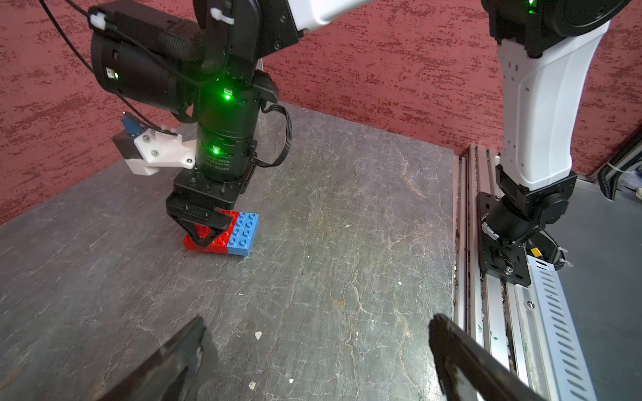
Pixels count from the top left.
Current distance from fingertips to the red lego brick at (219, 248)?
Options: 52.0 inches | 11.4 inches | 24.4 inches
11.4 inches
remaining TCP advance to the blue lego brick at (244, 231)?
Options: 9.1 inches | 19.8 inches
9.1 inches
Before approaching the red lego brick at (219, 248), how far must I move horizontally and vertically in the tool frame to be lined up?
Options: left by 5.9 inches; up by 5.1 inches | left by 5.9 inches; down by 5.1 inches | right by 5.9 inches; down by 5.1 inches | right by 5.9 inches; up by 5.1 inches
left by 5.9 inches; down by 5.1 inches
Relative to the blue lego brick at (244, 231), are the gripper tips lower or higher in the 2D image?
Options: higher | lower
lower
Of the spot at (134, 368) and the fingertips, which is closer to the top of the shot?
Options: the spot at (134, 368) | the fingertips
the fingertips
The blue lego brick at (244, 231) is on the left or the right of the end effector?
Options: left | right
left
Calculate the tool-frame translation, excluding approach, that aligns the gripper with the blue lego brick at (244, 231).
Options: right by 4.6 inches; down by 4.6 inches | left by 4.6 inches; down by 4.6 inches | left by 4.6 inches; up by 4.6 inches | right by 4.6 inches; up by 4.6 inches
left by 4.6 inches; down by 4.6 inches
